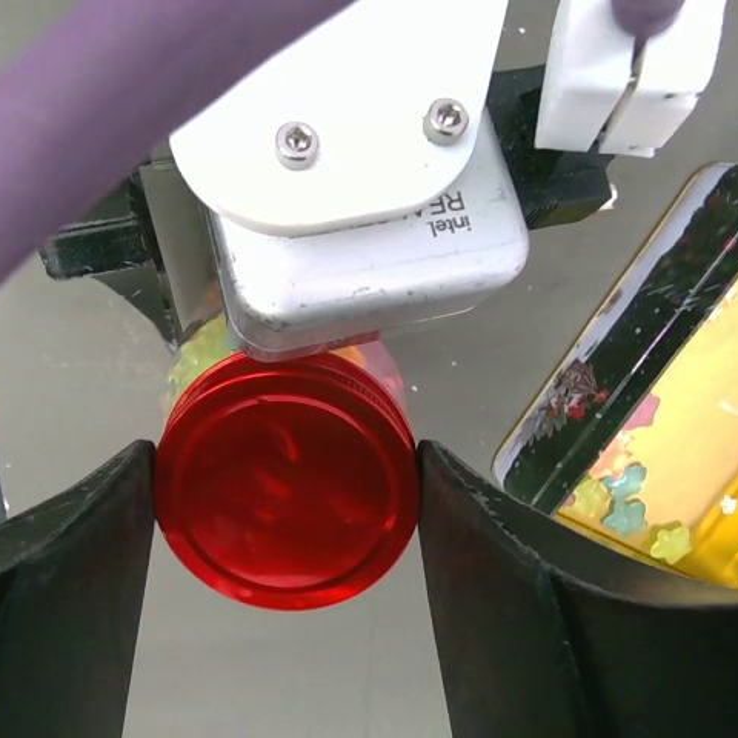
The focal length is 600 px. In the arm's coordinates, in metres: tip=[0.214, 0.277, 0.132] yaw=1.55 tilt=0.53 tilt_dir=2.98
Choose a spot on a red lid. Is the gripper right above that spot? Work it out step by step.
Red lid: at (289, 492)
Where the gripper would land: (289, 455)
Error right in the image ≈ -0.001 m
Error up in the image ≈ -0.003 m
Image right, in the arm's axes = (cos(yaw), sin(yaw)) = (cos(1.55), sin(1.55)) = (0.021, 1.000)
Image up, in the arm's axes = (-sin(yaw), cos(yaw)) = (-1.000, 0.021)
Move = error right × image right + error up × image up = -0.001 × (0.021, 1.000) + (-0.003) × (-1.000, 0.021) = (0.003, -0.001) m
Target = tip + move = (0.214, 0.277) + (0.003, -0.001) = (0.217, 0.276) m
Length of the move = √(0.003² + (-0.001)²) = 0.003 m
Lined up (within 0.02 m)? 0.003 < 0.02, so yes
